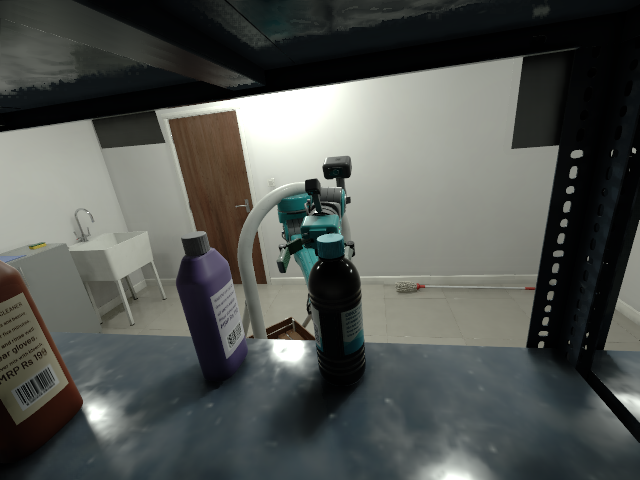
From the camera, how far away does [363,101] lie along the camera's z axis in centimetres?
266.6

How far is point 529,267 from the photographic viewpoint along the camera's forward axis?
9.593 ft

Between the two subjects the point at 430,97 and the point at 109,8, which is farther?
the point at 430,97

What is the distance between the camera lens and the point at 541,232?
9.150 feet

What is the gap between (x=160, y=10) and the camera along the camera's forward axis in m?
0.172

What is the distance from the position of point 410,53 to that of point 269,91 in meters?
0.166

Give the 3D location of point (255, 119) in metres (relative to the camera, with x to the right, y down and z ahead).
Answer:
(-0.653, -1.220, 2.891)

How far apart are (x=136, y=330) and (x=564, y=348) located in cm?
341.3

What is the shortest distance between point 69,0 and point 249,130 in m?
3.059

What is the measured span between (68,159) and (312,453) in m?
3.862

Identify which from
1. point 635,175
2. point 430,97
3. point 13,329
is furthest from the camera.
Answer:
point 430,97

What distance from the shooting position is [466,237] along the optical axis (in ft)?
9.613

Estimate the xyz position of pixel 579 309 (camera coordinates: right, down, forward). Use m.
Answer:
(0.328, 0.088, 0.361)

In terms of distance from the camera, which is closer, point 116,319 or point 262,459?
point 262,459

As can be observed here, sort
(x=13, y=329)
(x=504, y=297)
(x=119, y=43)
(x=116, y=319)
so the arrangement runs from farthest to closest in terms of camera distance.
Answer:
(x=116, y=319)
(x=504, y=297)
(x=13, y=329)
(x=119, y=43)

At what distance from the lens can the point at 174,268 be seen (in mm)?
3711

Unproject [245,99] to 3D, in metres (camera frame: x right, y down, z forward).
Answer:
(-0.741, -1.398, 2.841)

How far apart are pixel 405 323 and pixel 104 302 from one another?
3.326 metres

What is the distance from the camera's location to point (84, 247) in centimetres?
296.3

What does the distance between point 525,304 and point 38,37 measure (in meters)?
3.305

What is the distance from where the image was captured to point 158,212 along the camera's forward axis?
346.3 cm

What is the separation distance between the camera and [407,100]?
2.601 meters

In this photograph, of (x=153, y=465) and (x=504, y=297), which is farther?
(x=504, y=297)
